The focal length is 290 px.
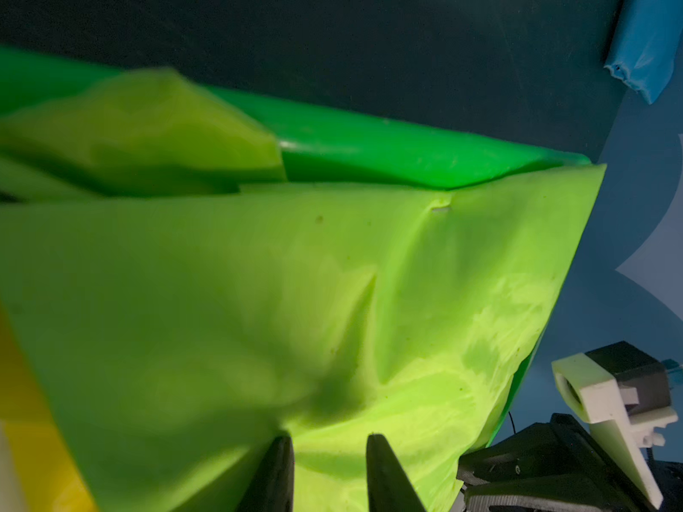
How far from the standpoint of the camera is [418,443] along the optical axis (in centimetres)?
13.7

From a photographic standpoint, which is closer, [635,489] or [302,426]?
[302,426]

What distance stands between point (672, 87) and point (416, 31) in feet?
1.832

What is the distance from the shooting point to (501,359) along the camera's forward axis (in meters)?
0.163

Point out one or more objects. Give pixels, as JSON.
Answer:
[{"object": "raincoat", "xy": [237, 288]}]

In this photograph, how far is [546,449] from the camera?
226 mm

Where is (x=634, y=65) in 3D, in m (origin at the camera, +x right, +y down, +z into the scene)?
(0.358, -0.218, 0.370)

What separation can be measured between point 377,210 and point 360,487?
4.51 inches

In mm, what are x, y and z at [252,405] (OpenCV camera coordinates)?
(-25, 40, 80)

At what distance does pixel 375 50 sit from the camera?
0.177 metres

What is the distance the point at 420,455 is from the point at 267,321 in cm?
12.0

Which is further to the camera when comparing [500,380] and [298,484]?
[500,380]

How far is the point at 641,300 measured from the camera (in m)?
0.526

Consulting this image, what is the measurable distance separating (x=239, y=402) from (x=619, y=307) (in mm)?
721

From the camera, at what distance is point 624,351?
0.189 meters

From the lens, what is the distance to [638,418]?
171 millimetres

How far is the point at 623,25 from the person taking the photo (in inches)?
13.58

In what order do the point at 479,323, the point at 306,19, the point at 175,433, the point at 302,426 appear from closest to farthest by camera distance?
1. the point at 175,433
2. the point at 302,426
3. the point at 479,323
4. the point at 306,19
